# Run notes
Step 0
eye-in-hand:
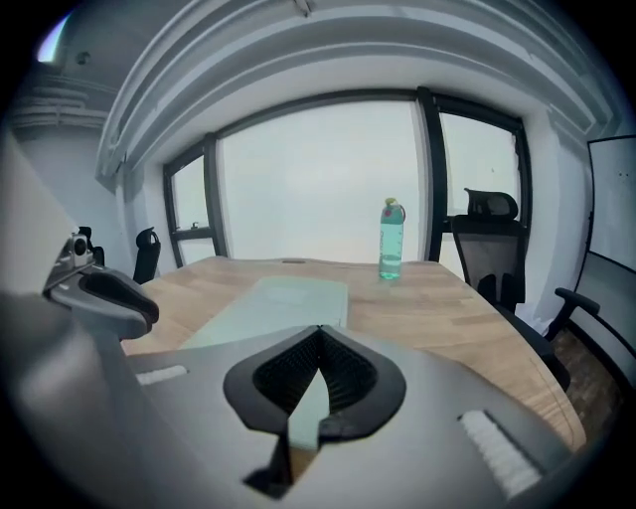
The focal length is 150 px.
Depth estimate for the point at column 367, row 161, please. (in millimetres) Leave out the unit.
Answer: 813
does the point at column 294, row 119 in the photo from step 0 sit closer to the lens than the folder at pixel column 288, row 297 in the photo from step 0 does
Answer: nope
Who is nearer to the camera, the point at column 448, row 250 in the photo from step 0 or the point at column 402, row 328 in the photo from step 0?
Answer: point at column 402, row 328 in the photo from step 0
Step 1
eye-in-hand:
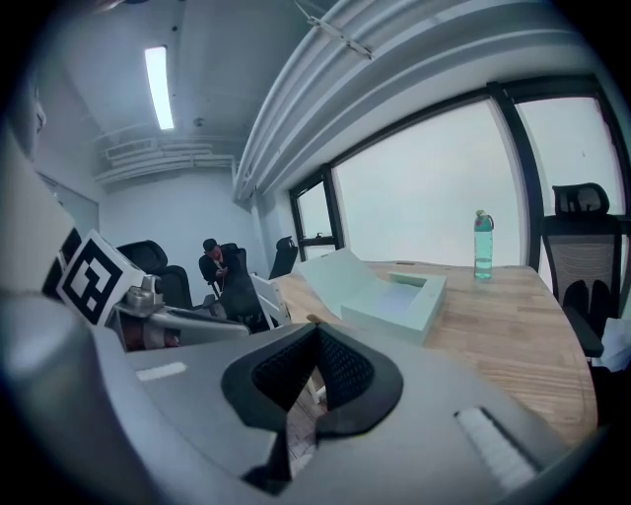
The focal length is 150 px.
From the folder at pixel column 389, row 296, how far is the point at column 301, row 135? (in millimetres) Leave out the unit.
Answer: 1589
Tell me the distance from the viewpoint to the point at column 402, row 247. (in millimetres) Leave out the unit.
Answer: 1157
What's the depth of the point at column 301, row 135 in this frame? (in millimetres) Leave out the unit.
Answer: 1277
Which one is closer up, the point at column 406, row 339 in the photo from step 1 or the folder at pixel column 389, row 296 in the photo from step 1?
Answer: point at column 406, row 339 in the photo from step 1
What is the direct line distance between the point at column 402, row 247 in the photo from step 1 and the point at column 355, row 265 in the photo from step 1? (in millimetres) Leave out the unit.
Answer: 727
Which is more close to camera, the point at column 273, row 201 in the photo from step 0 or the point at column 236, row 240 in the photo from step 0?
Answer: point at column 273, row 201 in the photo from step 0
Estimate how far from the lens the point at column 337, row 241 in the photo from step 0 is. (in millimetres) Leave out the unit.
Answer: 997
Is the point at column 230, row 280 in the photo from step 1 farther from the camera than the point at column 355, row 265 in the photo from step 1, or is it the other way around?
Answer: point at column 230, row 280 in the photo from step 1
